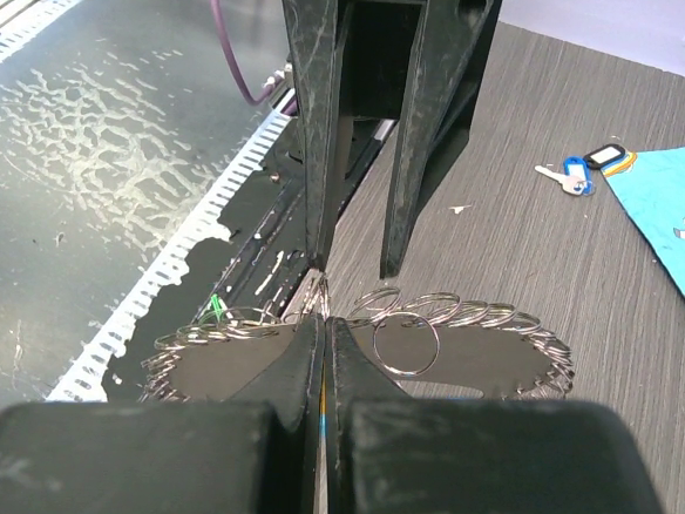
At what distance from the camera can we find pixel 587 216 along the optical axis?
1.523 ft

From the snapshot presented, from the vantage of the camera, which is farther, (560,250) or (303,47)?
(560,250)

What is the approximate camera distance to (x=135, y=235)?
16.98 inches

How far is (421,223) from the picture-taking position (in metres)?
0.453

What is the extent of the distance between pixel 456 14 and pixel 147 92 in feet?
1.612

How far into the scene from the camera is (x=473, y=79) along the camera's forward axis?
0.556 feet

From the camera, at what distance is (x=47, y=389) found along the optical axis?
356mm

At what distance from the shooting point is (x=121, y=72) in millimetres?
546

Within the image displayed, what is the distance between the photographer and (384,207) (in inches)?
18.11

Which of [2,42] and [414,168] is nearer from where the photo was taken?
[414,168]

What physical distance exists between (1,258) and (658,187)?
0.647 metres

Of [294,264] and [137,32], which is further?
[137,32]

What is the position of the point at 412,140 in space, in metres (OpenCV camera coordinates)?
(0.020, -0.034, 0.137)

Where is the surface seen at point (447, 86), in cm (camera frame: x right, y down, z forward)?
(3.0, -4.9, 13.4)

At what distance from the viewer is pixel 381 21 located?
0.162 metres

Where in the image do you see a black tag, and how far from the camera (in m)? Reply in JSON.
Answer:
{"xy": [604, 157], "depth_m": 0.499}

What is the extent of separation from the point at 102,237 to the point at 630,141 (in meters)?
0.565
